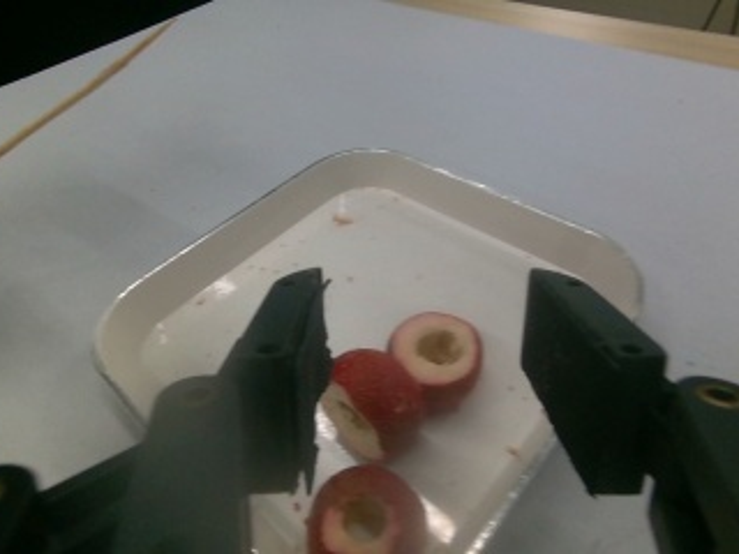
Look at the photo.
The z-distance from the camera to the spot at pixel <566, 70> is 30 cm.
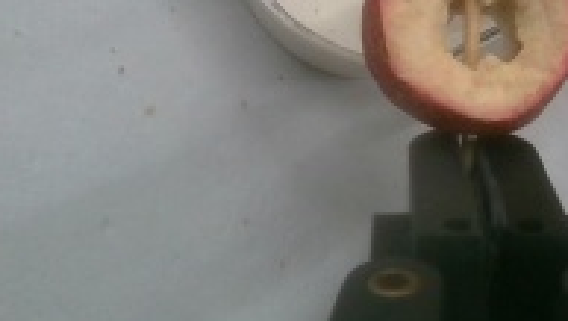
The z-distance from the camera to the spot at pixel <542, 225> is 7 cm.
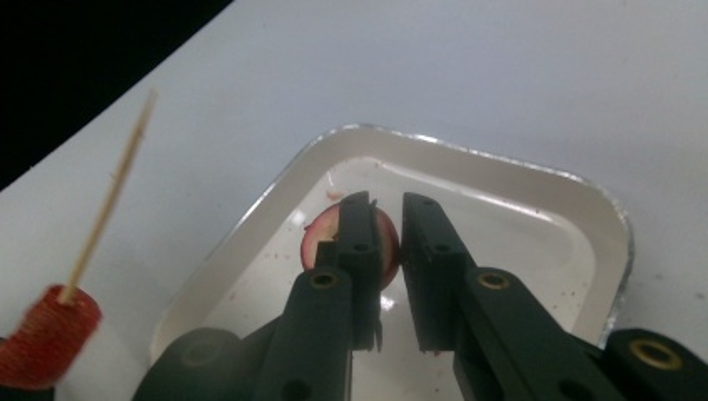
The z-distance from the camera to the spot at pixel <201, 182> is 25 cm.
